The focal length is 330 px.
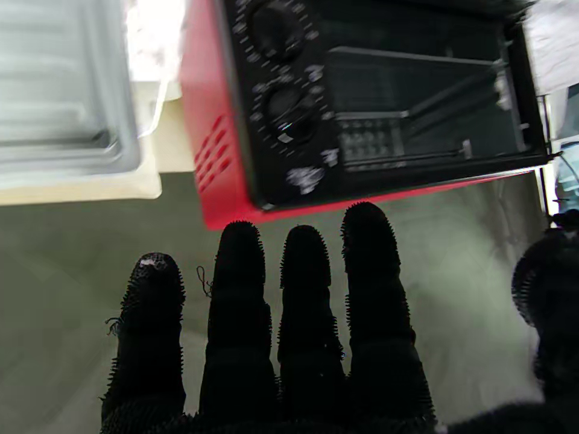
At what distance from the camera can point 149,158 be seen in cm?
53.0

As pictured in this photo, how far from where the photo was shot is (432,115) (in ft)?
1.429

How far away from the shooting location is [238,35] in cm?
20.8

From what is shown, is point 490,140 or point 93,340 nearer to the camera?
point 490,140

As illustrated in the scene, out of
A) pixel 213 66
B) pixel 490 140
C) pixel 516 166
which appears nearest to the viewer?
pixel 213 66

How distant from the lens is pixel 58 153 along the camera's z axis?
186mm

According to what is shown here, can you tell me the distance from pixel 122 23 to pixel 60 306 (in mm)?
425

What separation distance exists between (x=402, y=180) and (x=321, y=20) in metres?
0.140

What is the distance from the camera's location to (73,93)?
18.2 cm

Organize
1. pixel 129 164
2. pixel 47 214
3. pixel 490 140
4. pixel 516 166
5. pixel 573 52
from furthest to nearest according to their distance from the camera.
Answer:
1. pixel 573 52
2. pixel 47 214
3. pixel 490 140
4. pixel 516 166
5. pixel 129 164

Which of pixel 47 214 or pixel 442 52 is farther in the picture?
pixel 47 214

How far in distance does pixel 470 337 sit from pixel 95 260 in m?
0.943

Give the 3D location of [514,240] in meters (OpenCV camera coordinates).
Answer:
(0.764, 0.078, 1.075)

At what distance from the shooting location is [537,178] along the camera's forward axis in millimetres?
1241

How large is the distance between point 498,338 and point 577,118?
2112 mm

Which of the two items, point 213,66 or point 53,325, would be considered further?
point 53,325

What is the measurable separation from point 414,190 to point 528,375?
118.0cm

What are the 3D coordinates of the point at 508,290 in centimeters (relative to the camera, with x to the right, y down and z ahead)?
(70.8, 23.7, 102.5)

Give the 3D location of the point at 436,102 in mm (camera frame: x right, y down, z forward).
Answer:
(193, -151, 425)

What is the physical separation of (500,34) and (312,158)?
288mm

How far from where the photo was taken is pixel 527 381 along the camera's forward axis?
1.048 meters

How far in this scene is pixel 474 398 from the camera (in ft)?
2.913

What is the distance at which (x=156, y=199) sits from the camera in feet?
1.798
